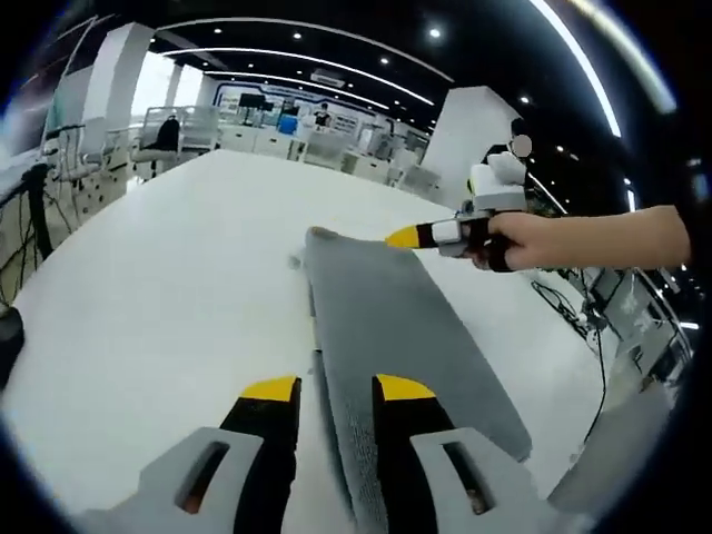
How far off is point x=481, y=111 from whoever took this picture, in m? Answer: 2.487 m
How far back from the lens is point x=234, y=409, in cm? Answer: 7.1 cm
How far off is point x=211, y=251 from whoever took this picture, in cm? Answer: 25.7 cm
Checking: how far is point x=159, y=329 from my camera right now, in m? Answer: 0.147 m
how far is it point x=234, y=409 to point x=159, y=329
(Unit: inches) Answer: 5.4 in
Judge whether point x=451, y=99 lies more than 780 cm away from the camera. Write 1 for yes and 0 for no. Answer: 0
